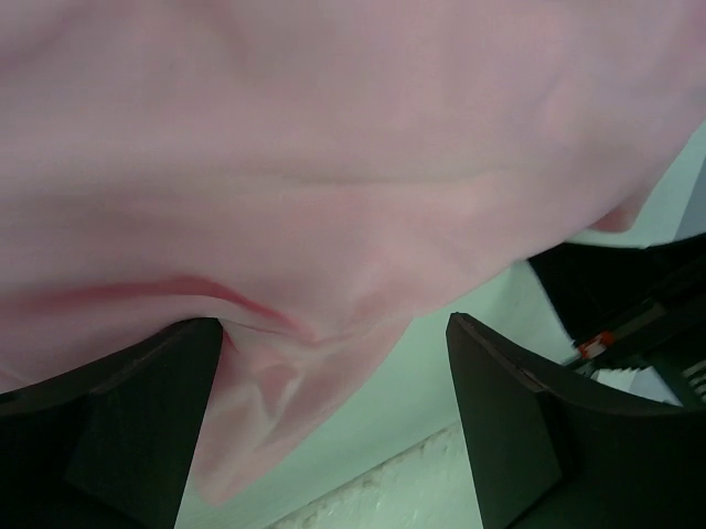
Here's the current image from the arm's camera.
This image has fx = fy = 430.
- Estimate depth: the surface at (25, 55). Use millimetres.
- About 103 mm
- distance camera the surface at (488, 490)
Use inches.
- About 4.1 in
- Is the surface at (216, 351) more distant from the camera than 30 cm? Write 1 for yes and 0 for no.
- 0
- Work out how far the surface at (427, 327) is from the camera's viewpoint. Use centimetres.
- About 26.8 cm
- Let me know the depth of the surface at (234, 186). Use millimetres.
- About 144 mm
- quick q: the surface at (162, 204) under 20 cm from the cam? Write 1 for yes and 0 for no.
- 1
